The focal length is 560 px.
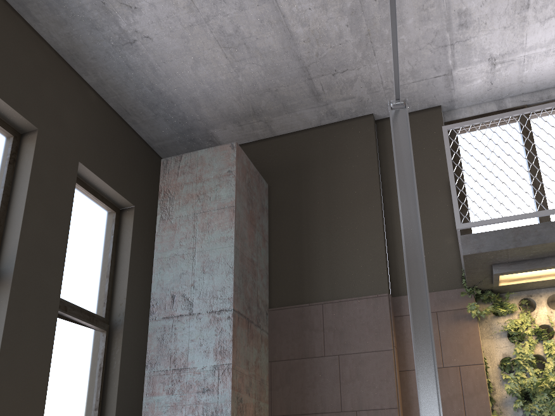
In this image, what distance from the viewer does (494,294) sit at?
4.74 m

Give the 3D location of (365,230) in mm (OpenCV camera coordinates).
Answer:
(845, 214, 5324)

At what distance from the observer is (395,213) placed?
17.8 ft

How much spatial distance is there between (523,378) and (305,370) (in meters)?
1.84

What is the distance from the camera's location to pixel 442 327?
474 cm

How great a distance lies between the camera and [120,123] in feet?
19.3

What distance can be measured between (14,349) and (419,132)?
4183mm

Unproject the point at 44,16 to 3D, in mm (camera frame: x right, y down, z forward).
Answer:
(-1901, -1542, 4820)

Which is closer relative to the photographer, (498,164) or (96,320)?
(96,320)

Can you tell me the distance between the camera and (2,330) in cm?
386

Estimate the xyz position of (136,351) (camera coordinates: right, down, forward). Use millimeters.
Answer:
(-1376, 1389, 5291)

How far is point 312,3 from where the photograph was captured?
4727 mm

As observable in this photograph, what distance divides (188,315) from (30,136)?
1.94 m

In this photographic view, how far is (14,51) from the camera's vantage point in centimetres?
464

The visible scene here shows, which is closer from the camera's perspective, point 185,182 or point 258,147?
point 185,182

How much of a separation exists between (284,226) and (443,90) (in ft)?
6.70

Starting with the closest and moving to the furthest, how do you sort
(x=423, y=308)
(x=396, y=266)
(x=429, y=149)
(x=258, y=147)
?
(x=423, y=308)
(x=396, y=266)
(x=429, y=149)
(x=258, y=147)

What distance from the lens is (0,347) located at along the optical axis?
380 cm

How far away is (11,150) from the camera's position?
4582 millimetres

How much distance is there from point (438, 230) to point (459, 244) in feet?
2.48

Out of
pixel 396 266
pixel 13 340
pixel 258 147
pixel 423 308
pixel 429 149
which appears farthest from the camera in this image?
pixel 258 147

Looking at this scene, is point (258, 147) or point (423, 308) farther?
point (258, 147)

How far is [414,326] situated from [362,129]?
173 inches
